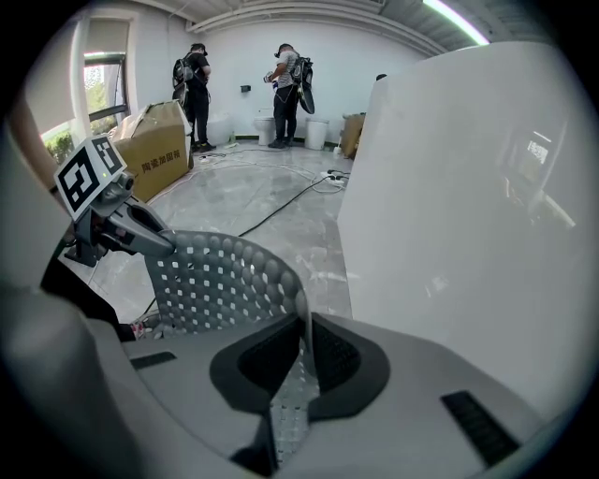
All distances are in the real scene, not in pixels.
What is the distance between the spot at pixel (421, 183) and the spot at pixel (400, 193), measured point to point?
~2.3 inches
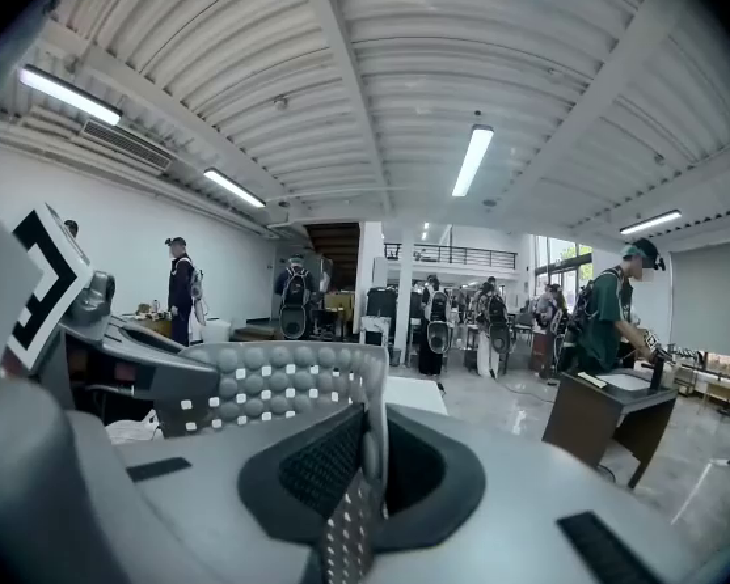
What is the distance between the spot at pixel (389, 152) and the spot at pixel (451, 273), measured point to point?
~105.0 inches
